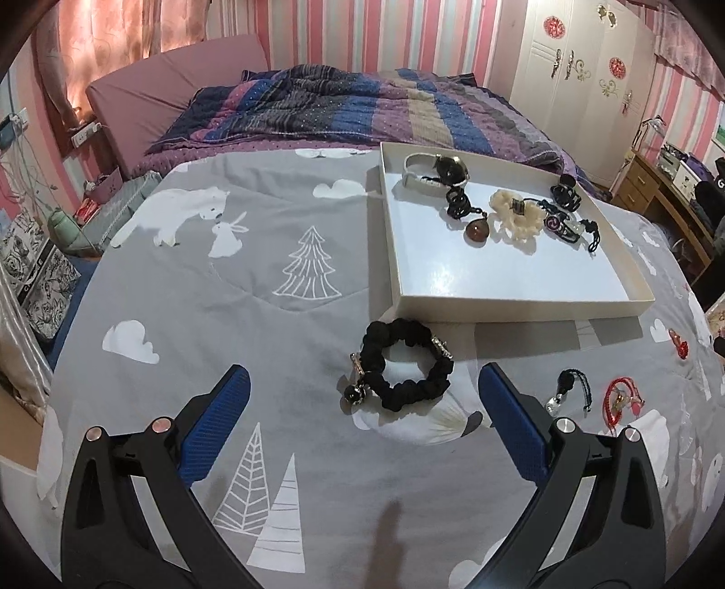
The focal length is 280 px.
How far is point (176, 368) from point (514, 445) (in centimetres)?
21.0

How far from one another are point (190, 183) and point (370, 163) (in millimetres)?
249

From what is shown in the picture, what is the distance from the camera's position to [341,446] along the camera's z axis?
150 mm

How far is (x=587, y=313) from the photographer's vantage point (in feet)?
0.656

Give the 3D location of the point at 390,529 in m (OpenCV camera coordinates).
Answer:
(0.016, 0.141, 0.118)

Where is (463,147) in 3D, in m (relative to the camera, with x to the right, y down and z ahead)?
(0.390, -0.547, 0.934)

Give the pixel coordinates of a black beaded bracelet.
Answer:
(403, 362)

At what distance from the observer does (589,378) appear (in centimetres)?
17.7

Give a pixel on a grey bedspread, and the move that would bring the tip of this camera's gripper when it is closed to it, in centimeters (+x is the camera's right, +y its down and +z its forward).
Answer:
(271, 326), offset (-6.6, -0.7, 6.6)

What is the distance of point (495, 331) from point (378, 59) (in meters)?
2.845

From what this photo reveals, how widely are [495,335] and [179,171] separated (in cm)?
46.7

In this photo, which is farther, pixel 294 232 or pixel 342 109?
pixel 342 109

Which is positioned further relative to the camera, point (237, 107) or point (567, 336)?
point (237, 107)

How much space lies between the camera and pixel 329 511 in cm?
12.4

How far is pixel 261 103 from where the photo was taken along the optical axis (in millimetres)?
1181

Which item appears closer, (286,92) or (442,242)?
(442,242)

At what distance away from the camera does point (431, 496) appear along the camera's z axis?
0.431ft

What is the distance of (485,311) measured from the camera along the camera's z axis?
192mm

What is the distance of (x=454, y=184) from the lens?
28.8 centimetres
